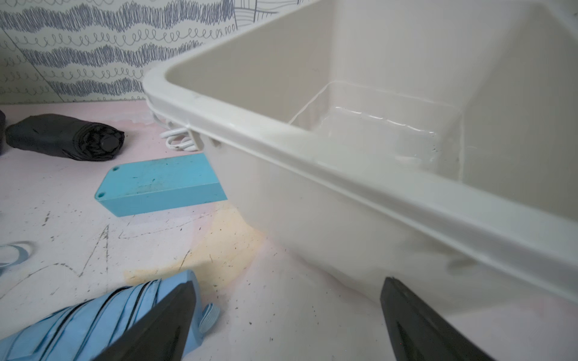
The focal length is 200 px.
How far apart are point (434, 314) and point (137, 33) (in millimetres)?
511

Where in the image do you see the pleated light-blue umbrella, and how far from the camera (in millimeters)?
(93, 319), 132 millimeters

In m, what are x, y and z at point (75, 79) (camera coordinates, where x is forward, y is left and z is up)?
(0.413, 0.433, 0.186)

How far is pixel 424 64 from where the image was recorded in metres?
0.255

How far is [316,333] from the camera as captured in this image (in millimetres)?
151

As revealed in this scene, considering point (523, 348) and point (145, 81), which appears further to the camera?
point (523, 348)

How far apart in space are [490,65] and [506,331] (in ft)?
0.786

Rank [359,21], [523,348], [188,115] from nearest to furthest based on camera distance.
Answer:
[188,115] → [523,348] → [359,21]

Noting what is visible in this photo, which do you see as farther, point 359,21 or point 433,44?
point 359,21

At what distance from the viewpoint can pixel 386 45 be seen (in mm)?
265

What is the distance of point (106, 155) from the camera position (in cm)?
27.9

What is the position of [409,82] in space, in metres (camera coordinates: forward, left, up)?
(0.274, -0.167, 0.119)

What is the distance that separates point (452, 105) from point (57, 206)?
50.2cm

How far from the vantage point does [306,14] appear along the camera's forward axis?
0.696ft

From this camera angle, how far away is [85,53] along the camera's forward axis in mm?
379

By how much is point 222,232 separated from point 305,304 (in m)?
0.103

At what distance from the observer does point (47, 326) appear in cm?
12.9

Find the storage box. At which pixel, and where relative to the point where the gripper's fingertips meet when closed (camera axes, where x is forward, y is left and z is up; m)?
(312, 149), offset (-0.030, -0.008, 0.059)

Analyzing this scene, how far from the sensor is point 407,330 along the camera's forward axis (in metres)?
0.078
